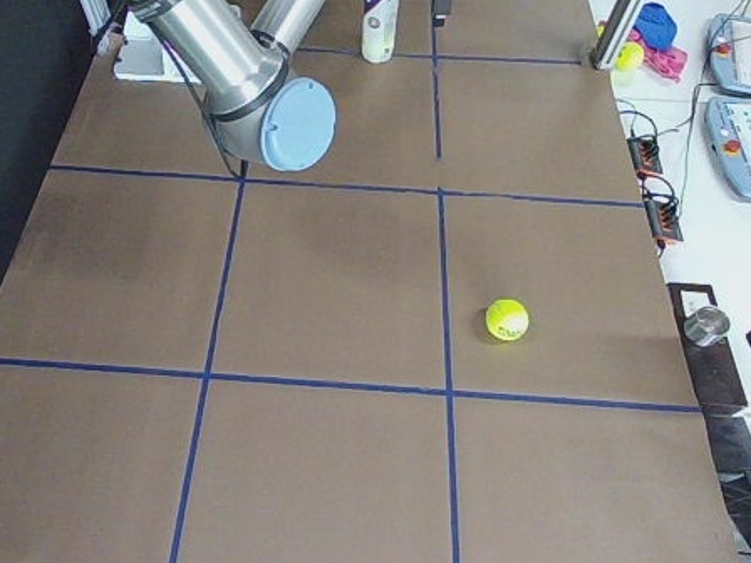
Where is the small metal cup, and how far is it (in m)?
(704, 325), 1.079 m
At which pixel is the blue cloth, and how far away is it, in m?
(654, 22), 1.671 m
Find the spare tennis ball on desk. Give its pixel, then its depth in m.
(631, 56), 1.548 m
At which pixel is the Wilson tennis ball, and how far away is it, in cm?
(507, 319), 102.0 cm
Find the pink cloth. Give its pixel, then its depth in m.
(671, 62), 1.573 m
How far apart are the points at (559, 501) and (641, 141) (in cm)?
82.5
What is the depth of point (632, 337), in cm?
105.9
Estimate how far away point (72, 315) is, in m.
1.083
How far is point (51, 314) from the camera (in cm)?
108.5
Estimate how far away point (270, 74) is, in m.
0.738
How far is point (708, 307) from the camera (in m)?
1.097
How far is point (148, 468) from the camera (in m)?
0.938
